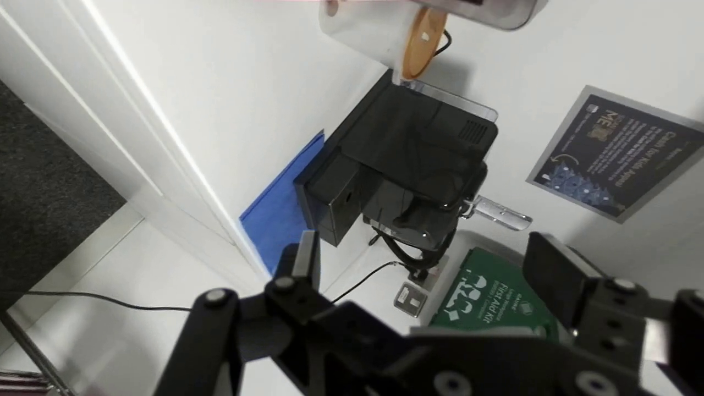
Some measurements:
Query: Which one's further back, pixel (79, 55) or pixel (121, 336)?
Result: pixel (121, 336)
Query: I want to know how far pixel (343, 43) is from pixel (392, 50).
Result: 0.085 meters
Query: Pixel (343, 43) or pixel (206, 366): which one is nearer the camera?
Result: pixel (206, 366)
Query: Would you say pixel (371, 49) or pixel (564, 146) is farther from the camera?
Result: pixel (564, 146)
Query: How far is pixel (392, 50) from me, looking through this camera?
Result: 0.471 meters
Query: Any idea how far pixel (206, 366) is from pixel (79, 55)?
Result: 0.393 meters
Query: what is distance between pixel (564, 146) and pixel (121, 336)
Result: 1.484 meters
